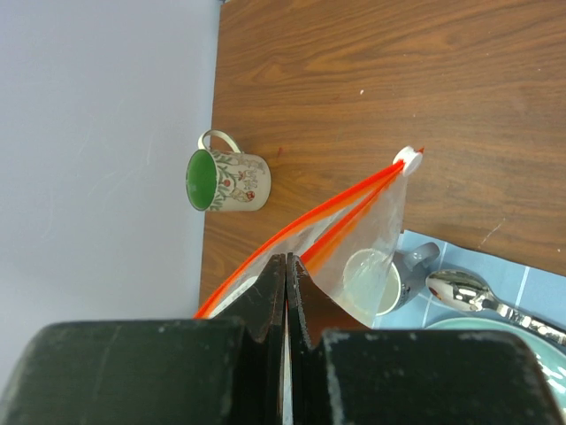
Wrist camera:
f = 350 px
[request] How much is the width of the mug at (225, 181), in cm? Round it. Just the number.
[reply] 14
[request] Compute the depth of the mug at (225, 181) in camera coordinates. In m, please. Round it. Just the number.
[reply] 0.54
